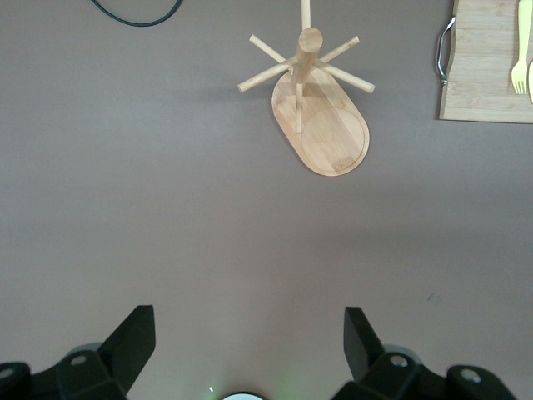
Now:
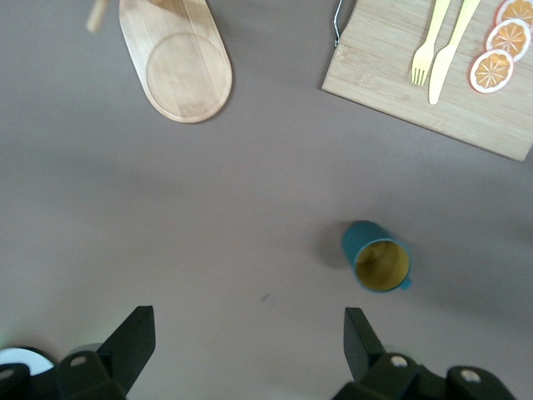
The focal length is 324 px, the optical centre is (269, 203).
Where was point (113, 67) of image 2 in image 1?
[273, 149]
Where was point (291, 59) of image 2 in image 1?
[409, 104]
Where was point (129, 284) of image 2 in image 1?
[315, 317]
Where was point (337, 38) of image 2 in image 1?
[444, 78]
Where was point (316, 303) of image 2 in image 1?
[476, 290]
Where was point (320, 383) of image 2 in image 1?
[496, 360]
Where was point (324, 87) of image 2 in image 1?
[443, 117]
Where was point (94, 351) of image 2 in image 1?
on the gripper
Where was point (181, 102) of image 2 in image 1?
[333, 160]
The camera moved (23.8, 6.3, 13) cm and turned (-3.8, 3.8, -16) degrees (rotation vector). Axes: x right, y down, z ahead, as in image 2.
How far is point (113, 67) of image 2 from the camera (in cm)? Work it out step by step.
Same point in image 1: (273, 149)
Lens distortion: small
With the camera's turn undone = (273, 149) rotated by (3.8, -3.8, 16) degrees = (270, 127)
Parallax in x = 270 − 113 = 157 px
Pixels from centre = 270 − 269 = 1 px
Depth = (focal length × move right − pixels from centre × move ahead) / parallax = (324 × 23.8 − 1 × 13) / 157 = (7711.2 − 13) / 157 = 7698.2 / 157 = 49.0 cm
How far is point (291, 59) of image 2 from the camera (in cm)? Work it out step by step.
Same point in image 1: (409, 104)
Lens distortion: small
With the camera's turn undone = (409, 104) rotated by (3.8, -3.8, 16) degrees = (411, 123)
Parallax in x = 411 − 291 = 120 px
Pixels from centre = 411 − 269 = 142 px
Depth = (focal length × move right − pixels from centre × move ahead) / parallax = (324 × 23.8 − 142 × 13) / 120 = (7711.2 − 1846) / 120 = 5865.2 / 120 = 48.9 cm
